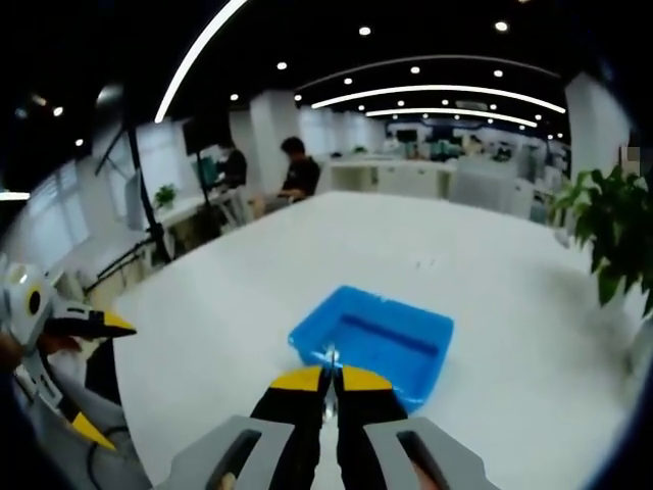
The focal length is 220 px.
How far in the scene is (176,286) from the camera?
474mm

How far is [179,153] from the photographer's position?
2972 mm

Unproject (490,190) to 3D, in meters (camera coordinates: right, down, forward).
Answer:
(0.964, -0.416, 0.988)

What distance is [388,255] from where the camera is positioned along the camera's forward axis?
48.7 cm

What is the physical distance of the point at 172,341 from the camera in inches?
11.90

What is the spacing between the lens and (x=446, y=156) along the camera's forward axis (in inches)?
147.89

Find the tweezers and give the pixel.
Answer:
[329,358]

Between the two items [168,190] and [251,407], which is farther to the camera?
[168,190]

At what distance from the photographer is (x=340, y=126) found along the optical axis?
4.768 meters

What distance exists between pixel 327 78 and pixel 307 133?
1.686 metres

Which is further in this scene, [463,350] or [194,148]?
[194,148]

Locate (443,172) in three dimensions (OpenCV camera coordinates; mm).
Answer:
(1312, -1012, 2107)

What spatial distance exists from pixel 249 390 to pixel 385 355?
18.4cm

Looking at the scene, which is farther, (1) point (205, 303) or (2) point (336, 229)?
(2) point (336, 229)

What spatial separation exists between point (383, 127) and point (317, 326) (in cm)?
605.1

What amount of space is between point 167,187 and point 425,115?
17.810 feet

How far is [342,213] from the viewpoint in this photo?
790 mm

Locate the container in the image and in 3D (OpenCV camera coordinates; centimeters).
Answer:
(371,337), at (6.0, 11.0, 28.9)

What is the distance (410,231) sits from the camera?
23.32 inches
